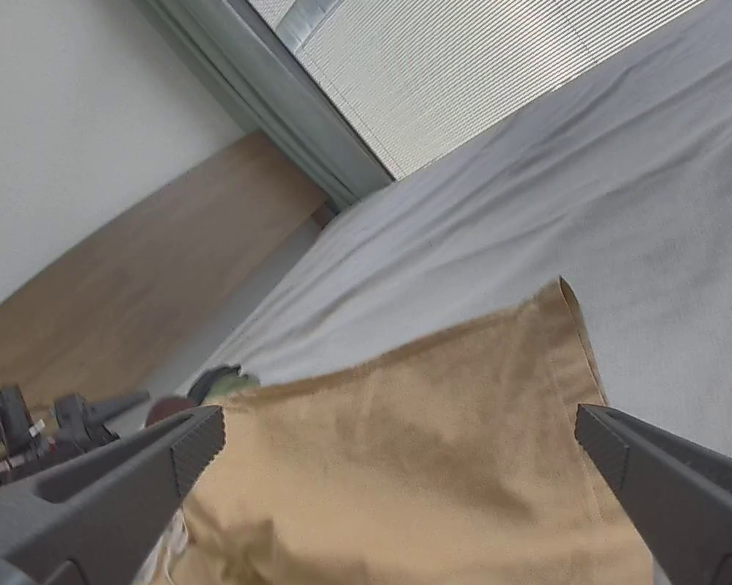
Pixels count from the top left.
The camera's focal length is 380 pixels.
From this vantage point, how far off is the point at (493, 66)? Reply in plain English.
Roughly 941 millimetres.
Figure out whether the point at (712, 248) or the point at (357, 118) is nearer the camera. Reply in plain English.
The point at (712, 248), it seems.
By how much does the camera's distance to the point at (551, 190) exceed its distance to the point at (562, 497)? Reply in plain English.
Just about 239 millimetres.
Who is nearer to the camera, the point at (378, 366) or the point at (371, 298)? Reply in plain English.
The nearer one is the point at (378, 366).
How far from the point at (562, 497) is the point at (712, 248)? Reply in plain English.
Close to 176 millimetres.
